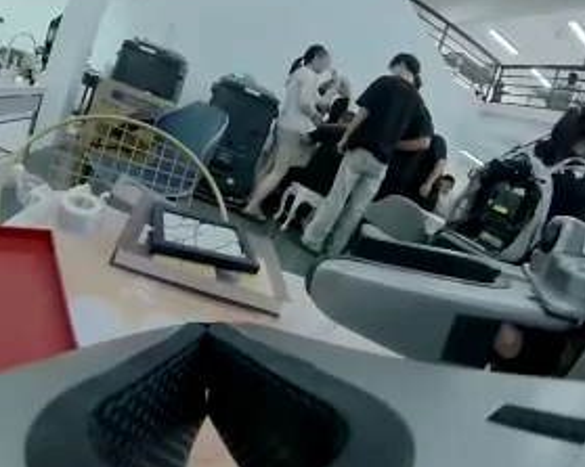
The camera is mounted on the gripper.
Prompt: what is distance of the spot at [254, 97] to the camera
[centimetres]
Response: 229.1 centimetres

Prompt: Which is nearer to us in this shot, the spot at [36, 281] or the spot at [447, 78]?
Response: The spot at [36, 281]

Prompt: Which sits in front relative to the camera, the spot at [302, 405] or the spot at [24, 189]?
Response: The spot at [302, 405]

Prompt: Which lies at the greater depth: the spot at [374, 122] or the spot at [288, 281]?
Response: The spot at [374, 122]

Prompt: In three-dimensional space, how far apart are the spot at [374, 122] and the spot at [24, 189], in centimetres?
Response: 220.4 centimetres

